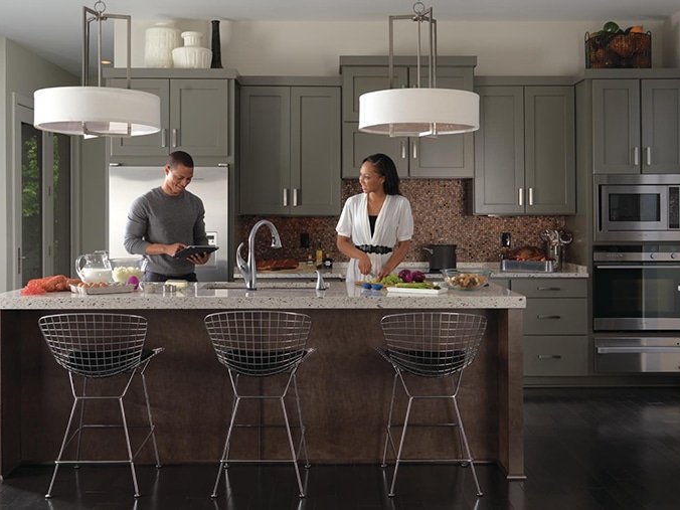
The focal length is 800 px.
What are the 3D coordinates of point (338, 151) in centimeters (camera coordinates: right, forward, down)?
(-1, 641, -83)

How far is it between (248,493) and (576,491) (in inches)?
61.0

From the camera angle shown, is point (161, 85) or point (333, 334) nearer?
point (333, 334)

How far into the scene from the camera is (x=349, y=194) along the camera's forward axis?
22.2 ft

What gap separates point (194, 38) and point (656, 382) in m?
4.51

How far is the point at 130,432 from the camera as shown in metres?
4.23

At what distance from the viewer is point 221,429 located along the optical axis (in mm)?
4228

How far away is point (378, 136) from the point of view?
637cm

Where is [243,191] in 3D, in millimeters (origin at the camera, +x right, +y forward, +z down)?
(-767, 6408, -506)

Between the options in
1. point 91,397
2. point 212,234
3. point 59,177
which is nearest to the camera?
point 91,397

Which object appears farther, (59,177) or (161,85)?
(59,177)

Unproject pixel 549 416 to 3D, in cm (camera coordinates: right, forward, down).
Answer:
(137, 525, 106)

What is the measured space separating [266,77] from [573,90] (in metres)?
2.49

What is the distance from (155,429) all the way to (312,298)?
1.13 metres

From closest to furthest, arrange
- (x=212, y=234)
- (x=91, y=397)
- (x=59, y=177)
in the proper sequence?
(x=91, y=397), (x=212, y=234), (x=59, y=177)

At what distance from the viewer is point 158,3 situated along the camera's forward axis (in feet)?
20.1

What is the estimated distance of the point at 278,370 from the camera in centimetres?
369

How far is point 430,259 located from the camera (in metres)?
6.66

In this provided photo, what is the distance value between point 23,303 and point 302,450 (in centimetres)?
159

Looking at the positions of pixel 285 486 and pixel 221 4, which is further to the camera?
pixel 221 4

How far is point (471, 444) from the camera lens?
4.26 metres

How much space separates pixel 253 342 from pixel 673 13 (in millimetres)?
4709

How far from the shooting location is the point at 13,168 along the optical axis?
7.43m
